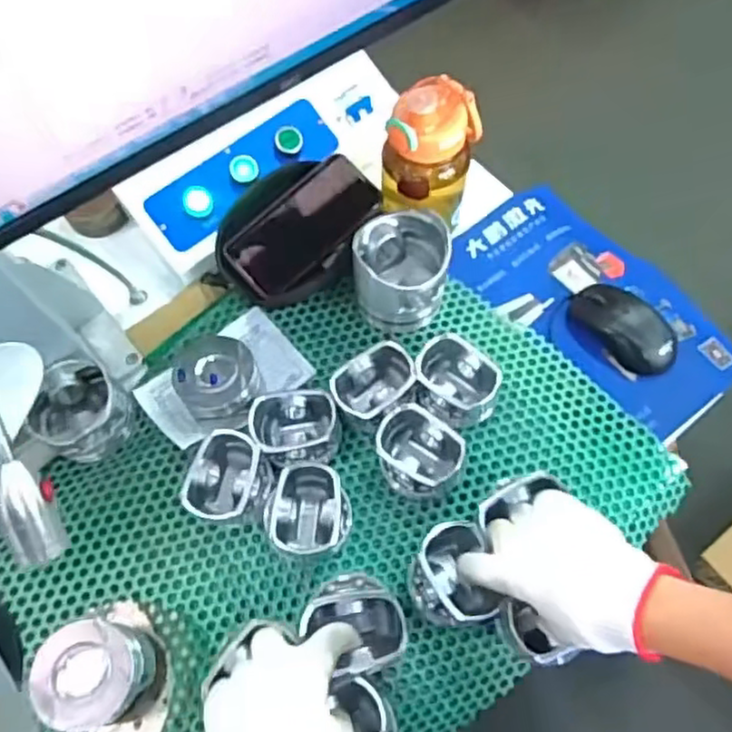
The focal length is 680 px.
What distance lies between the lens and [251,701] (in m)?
0.453

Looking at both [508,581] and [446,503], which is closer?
[508,581]

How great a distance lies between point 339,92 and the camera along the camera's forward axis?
30.15 inches

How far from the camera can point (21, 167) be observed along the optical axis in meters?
0.454

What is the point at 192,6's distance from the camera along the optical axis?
0.450 meters

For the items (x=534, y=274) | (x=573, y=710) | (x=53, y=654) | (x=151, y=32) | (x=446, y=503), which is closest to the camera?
(x=151, y=32)

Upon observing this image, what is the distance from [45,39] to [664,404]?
1.891 feet

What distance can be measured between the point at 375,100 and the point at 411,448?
40.5 cm

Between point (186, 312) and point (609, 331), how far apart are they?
440 millimetres

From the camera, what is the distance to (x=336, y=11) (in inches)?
20.12

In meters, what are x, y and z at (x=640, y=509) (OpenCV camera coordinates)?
(0.247, 0.129, 0.605)

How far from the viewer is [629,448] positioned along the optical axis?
2.041 feet

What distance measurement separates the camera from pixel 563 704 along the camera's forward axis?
1214 millimetres

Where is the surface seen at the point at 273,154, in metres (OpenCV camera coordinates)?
(-0.099, -0.226, 0.739)

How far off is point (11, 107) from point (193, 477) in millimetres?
305

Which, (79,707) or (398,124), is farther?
(398,124)

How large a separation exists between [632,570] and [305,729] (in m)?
0.240

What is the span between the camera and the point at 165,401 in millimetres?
663

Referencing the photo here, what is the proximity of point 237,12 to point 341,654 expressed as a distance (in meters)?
0.448

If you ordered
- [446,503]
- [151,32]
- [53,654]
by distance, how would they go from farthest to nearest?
1. [446,503]
2. [53,654]
3. [151,32]

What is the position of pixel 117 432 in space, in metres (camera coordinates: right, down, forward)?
(-0.237, 0.064, 0.653)

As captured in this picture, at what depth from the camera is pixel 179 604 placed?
576mm

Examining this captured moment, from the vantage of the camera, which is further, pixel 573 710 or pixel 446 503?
pixel 573 710
